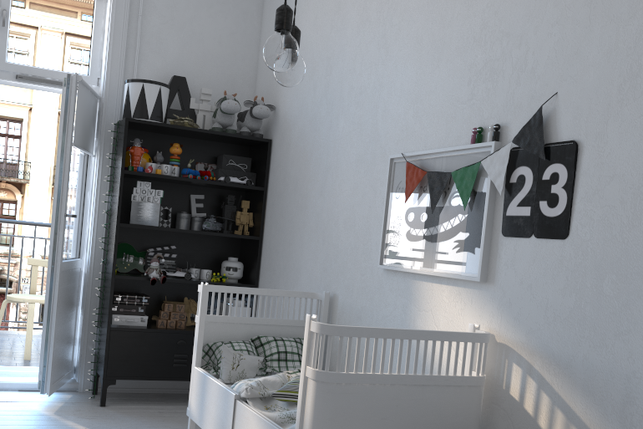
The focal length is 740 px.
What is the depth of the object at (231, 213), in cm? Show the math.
Opposite edges: (233, 194), (225, 233)
Actual span ≈ 25.0 cm
Apparent span = √((233 - 225)² + (233 - 194)²) = 40 px
Depth = focal length × actual span / apparent span = 740 × 25.0 / 40 = 462.5 cm
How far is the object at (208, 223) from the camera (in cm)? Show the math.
Opposite edges: (178, 221), (233, 225)
Actual span ≈ 34.9 cm
Apparent span = √((233 - 178)² + (225 - 221)²) = 55 px
Depth = focal length × actual span / apparent span = 740 × 34.9 / 55 = 469.6 cm
